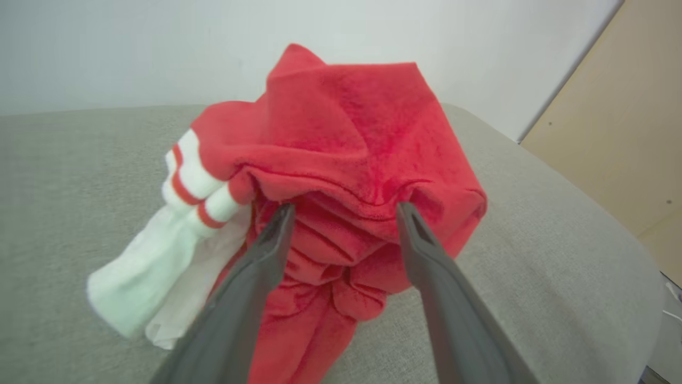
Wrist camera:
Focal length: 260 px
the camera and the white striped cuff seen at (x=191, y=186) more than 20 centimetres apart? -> no
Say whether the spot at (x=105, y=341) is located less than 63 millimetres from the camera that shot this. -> no
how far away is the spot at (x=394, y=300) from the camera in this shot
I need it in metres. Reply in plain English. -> The spot at (x=394, y=300) appears at a camera distance of 0.194 metres.
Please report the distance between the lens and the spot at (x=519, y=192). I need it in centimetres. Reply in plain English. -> The spot at (x=519, y=192) has a depth from the camera of 38.2 centimetres.
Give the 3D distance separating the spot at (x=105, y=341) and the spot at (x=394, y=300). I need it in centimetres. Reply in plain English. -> The 3D distance between the spot at (x=105, y=341) and the spot at (x=394, y=300) comes to 17.6 centimetres.
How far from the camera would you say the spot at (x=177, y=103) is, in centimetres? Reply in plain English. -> Measured from the camera, the spot at (x=177, y=103) is 45.1 centimetres away.
